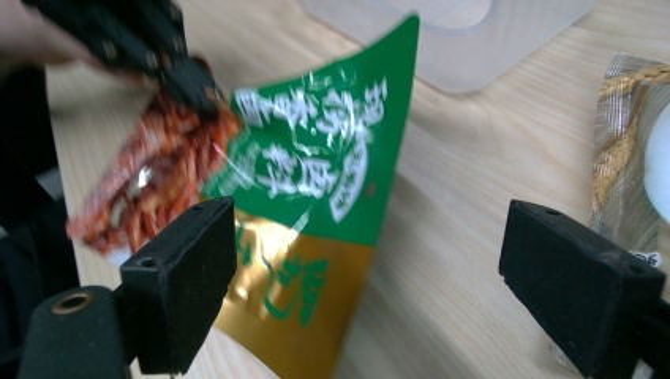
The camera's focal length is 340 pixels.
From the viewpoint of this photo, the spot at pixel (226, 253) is 89 millimeters away.
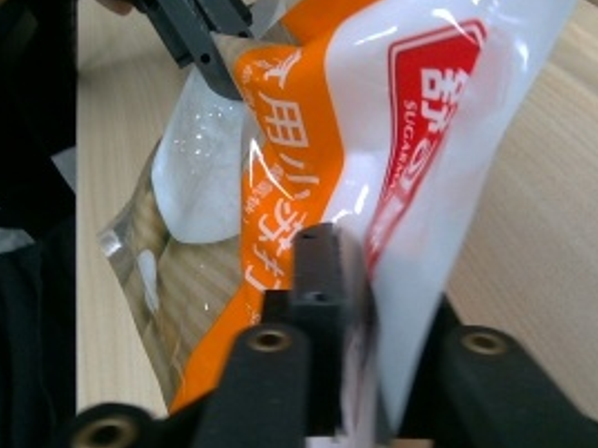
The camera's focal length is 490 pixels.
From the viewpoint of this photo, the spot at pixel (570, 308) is 136 millimeters away.
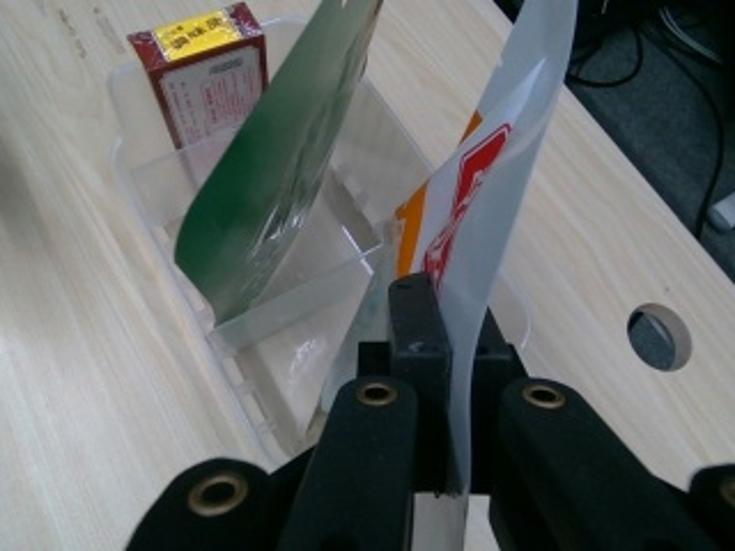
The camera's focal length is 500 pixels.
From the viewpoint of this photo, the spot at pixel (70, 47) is 378 millimeters away.
